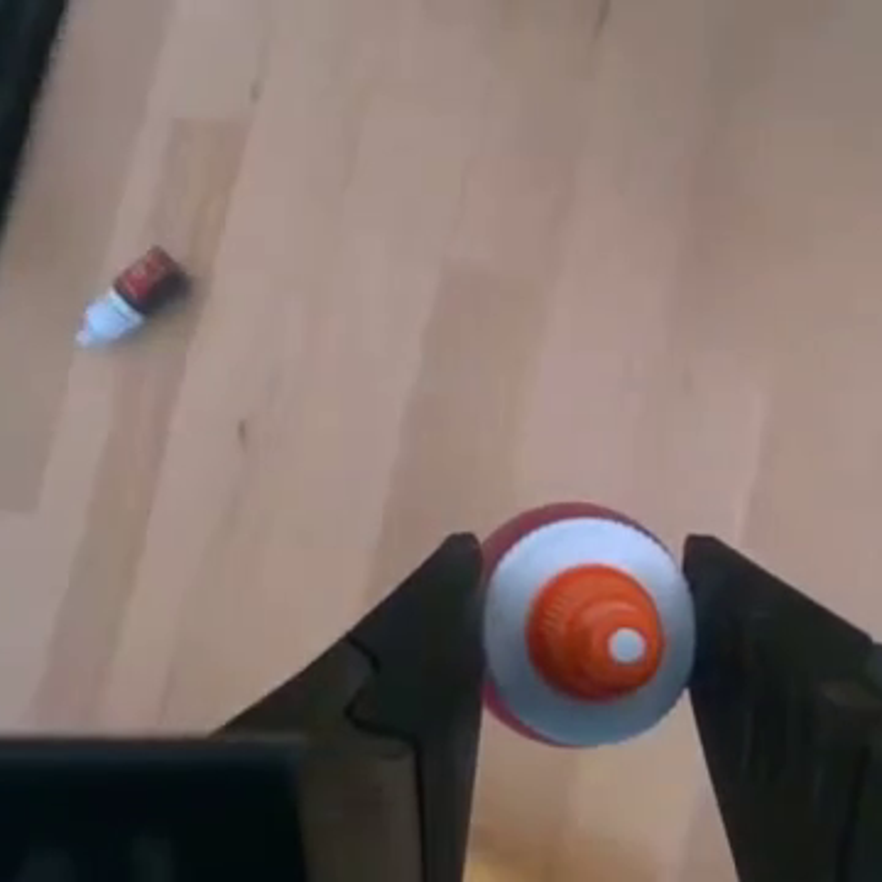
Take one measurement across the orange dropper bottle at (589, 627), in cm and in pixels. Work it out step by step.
Real size ≈ 2.8 cm
Edge pixels: (589, 503), (589, 746)
Apparent size = 746 - 503 = 243 px
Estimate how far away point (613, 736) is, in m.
0.09
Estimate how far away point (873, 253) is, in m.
0.32
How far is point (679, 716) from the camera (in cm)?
29.6
